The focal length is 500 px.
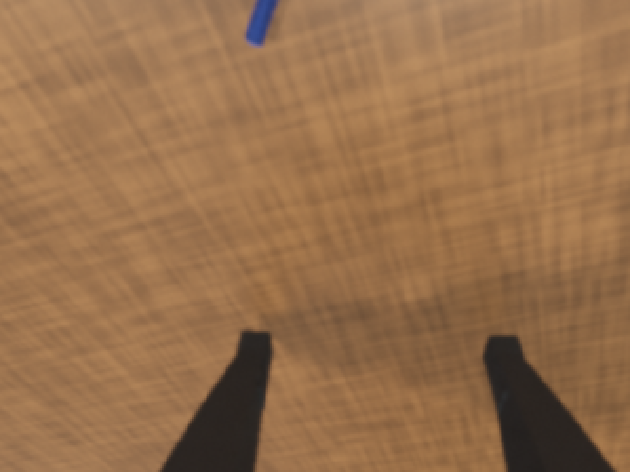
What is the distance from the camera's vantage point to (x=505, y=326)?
151 mm

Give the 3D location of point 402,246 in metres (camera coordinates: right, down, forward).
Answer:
(0.024, 0.003, 0.135)

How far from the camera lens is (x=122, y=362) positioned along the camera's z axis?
17.3cm

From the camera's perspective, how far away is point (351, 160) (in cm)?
12.1

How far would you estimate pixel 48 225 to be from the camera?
0.139m

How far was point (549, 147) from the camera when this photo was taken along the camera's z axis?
115mm

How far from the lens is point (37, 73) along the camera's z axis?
11.5 cm

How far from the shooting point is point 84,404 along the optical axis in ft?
0.621

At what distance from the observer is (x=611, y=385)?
165mm

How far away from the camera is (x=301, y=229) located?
0.440ft
